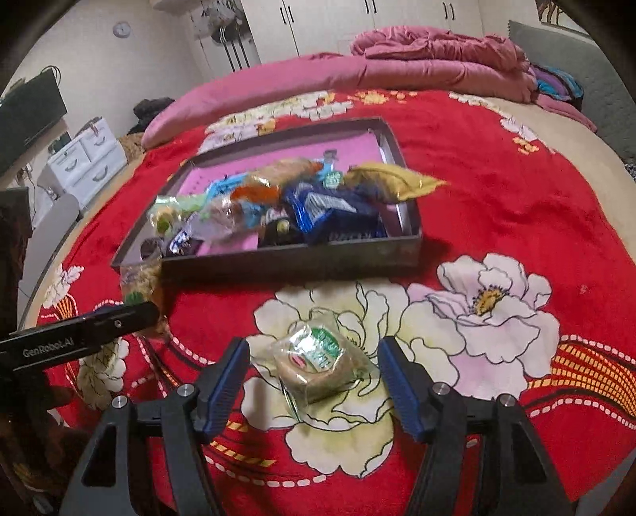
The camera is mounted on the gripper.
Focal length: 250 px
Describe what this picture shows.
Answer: A robot gripper's two dark jaws are on either side of a clear-wrapped item with a green label on a red floral bedspread, with a tray of colourful packets behind it.
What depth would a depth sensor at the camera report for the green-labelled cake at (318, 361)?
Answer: 11.3 cm
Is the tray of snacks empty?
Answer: No, the tray has several wrapped packets in it.
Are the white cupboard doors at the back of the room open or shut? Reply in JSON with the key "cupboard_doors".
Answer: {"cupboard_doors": "shut"}
